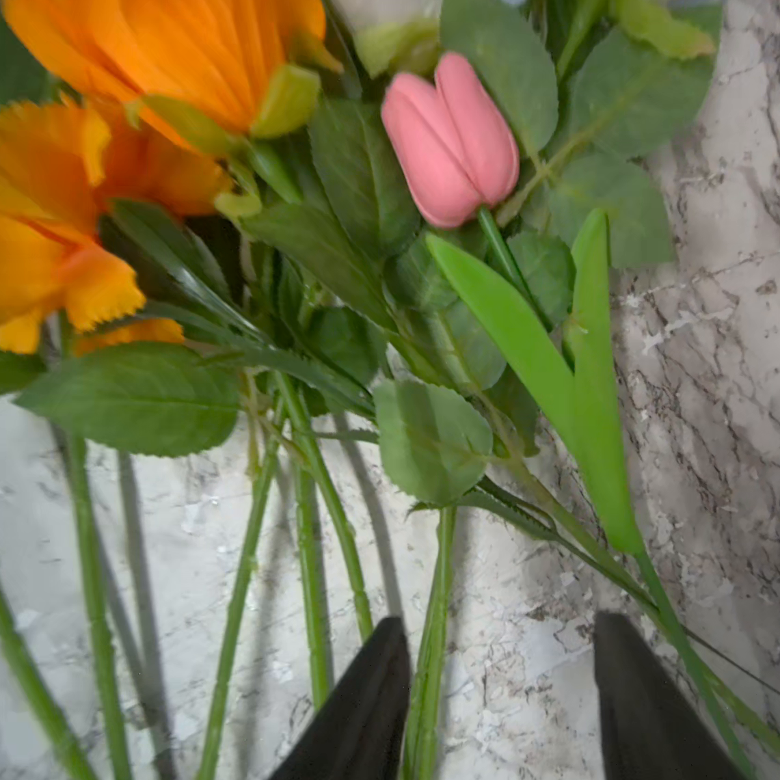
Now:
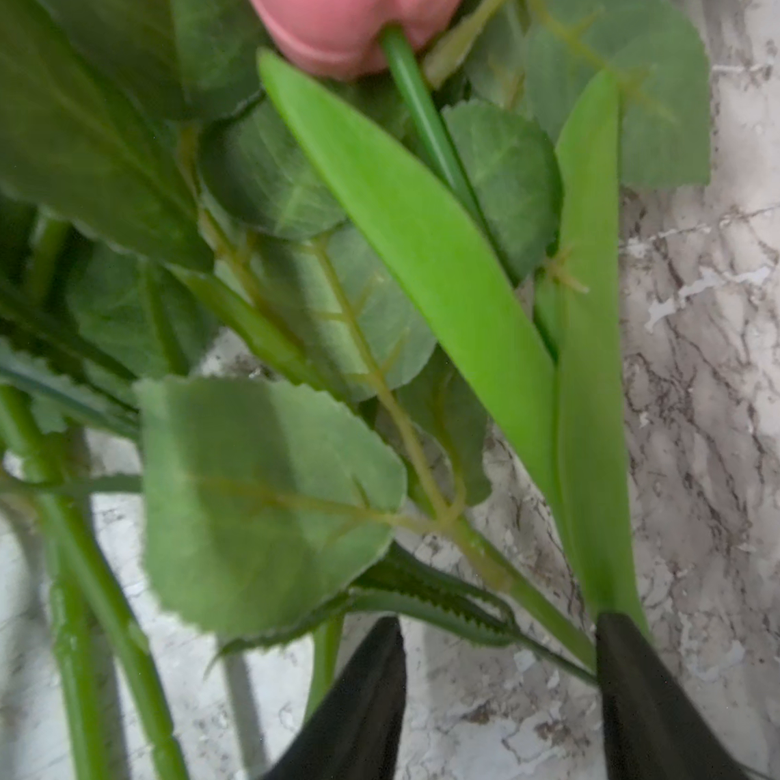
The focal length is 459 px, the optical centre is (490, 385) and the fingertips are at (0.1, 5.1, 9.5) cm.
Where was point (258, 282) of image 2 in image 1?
[410, 335]
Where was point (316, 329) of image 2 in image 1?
[441, 360]
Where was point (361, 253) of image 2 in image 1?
[465, 317]
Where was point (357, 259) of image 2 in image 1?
[462, 320]
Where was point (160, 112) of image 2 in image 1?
[371, 256]
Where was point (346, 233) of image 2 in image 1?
[457, 306]
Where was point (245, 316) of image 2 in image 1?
[412, 353]
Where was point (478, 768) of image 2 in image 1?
[537, 652]
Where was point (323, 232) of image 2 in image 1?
[444, 307]
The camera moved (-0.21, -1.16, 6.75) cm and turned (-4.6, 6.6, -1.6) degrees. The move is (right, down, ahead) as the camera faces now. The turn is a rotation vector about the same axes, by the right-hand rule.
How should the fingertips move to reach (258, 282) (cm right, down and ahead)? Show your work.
In image 1: (410, 335)
Lens distortion: small
Without the rotation = (410, 335) rotated by (4.6, -6.6, 1.6) degrees = (355, 292)
Shift in x = 355 − 258 = 97 px
Pixels from centre = 355 − 490 = -135 px
Depth = (focal length × move right − pixels from centre × move ahead) ÷ shift = (459 × (-0.21) − (-135) × 6.75) ÷ 97 = (-96.39 − (-911.25)) ÷ 97 = 814.86 ÷ 97 = 8.4 cm
Right of the camera = (x − centre x) × depth ÷ focal length = (258 − 490) × 8.4 ÷ 459 = -4.2 cm
Down from the camera = (y − centre y) × depth ÷ focal length = (282 − 385) × 8.4 ÷ 459 = -1.9 cm
Offset = (right, down, depth) − fingertips = (-4.2, -1.9, 8.4) − (0.1, 5.1, 9.5) = (-4.3, -7.0, -1.1) cm
Would the fingertips close on that exact spot? no
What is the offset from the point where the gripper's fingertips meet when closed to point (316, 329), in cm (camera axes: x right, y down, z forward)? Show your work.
In image 1: (441, 360)
Lens distortion: small
Without the rotation = (441, 360) rotated by (4.6, -6.6, 1.6) degrees = (387, 320)
Shift in x = 387 − 316 = 71 px
Pixels from centre = 387 − 490 = -103 px
Depth = (focal length × move right − pixels from centre × move ahead) ÷ shift = (459 × (-0.21) − (-103) × 6.75) ÷ 71 = (-96.39 − (-695.25)) ÷ 71 = 598.86 ÷ 71 = 8.4 cm
Right of the camera = (x − centre x) × depth ÷ focal length = (316 − 490) × 8.4 ÷ 459 = -3.2 cm
Down from the camera = (y − centre y) × depth ÷ focal length = (329 − 385) × 8.4 ÷ 459 = -1.0 cm
Offset = (right, down, depth) − fingertips = (-3.2, -1.0, 8.4) − (0.1, 5.1, 9.5) = (-3.3, -6.1, -1.1) cm
Would the fingertips close on that exact spot? no
